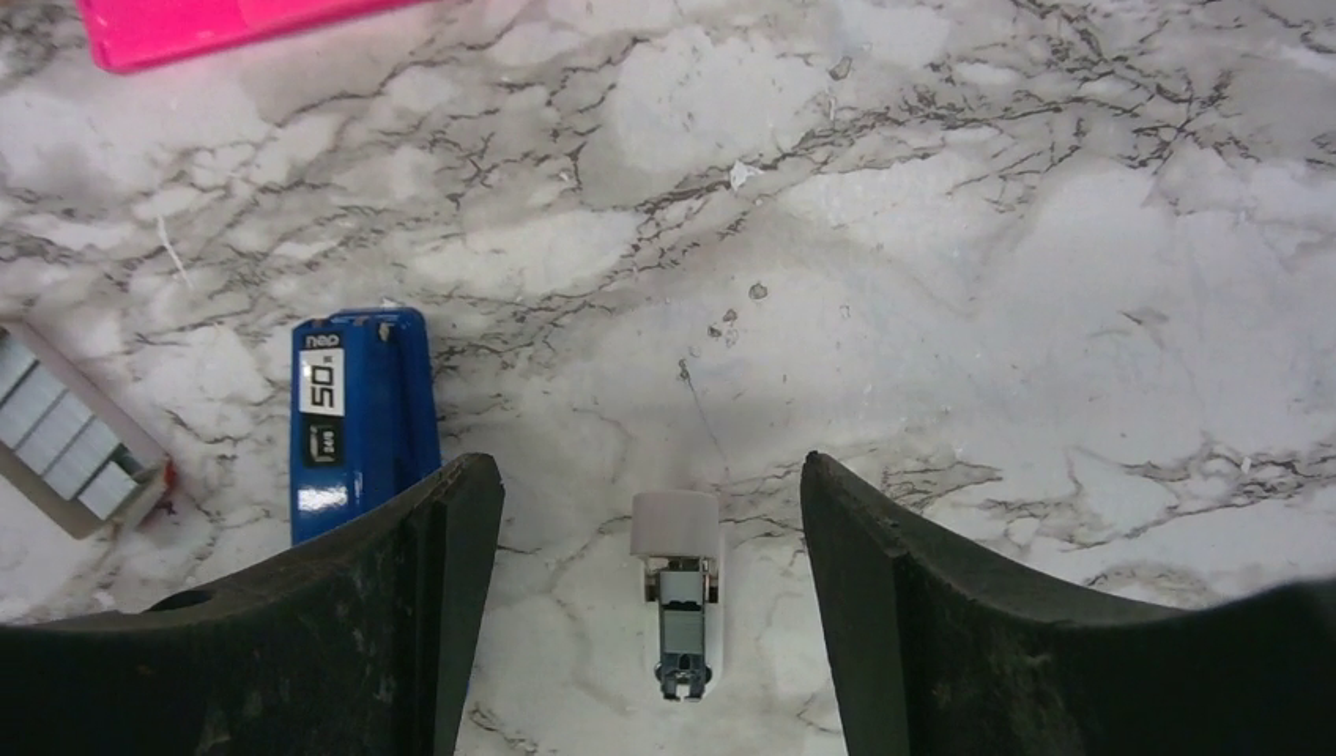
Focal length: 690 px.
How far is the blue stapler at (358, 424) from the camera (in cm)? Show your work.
Physical size ≈ 4.3 cm
Edges: (291, 428), (435, 420)
Size in pixels = sqrt((435 - 291)^2 + (428 - 420)^2) = 144 px
Distance = focal length * physical size / size in pixels = 690 * 4.3 / 144 = 20.6 cm
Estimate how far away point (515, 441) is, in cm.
23.4
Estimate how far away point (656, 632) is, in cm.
24.2
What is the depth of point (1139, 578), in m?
0.230
